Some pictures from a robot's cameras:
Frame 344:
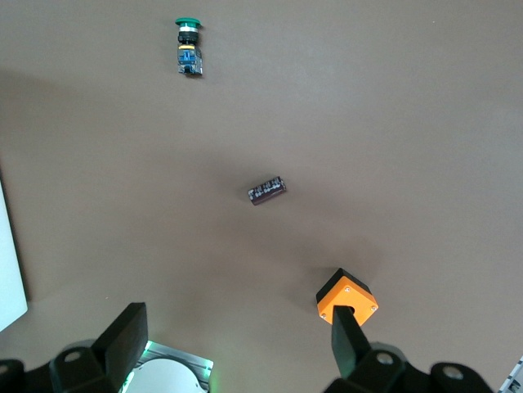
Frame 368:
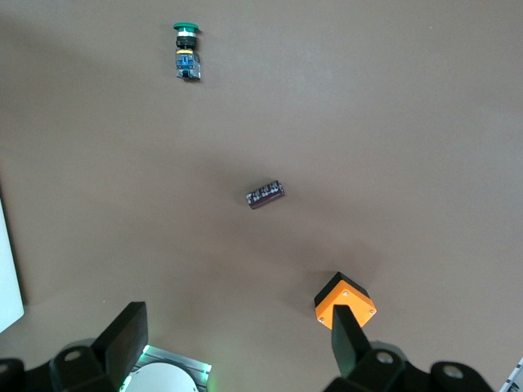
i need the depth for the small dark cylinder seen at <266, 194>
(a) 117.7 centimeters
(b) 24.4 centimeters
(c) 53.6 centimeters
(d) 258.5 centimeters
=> (c) 53.6 centimeters
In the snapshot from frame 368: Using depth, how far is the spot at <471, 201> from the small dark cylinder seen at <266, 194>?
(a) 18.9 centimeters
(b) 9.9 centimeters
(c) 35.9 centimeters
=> (c) 35.9 centimeters
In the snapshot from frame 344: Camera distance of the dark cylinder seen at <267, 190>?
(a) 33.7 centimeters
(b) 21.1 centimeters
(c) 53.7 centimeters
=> (c) 53.7 centimeters
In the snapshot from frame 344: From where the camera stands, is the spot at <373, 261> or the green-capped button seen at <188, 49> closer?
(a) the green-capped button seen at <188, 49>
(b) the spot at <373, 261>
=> (a) the green-capped button seen at <188, 49>
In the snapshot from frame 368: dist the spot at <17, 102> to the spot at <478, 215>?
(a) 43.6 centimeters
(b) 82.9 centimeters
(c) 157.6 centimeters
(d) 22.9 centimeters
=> (b) 82.9 centimeters
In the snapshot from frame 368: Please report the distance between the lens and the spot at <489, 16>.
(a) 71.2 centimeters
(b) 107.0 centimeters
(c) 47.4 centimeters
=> (c) 47.4 centimeters
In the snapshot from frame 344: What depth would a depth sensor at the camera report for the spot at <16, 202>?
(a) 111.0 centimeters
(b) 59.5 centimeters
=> (b) 59.5 centimeters
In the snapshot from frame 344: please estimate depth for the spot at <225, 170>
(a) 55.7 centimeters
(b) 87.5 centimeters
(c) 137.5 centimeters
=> (a) 55.7 centimeters
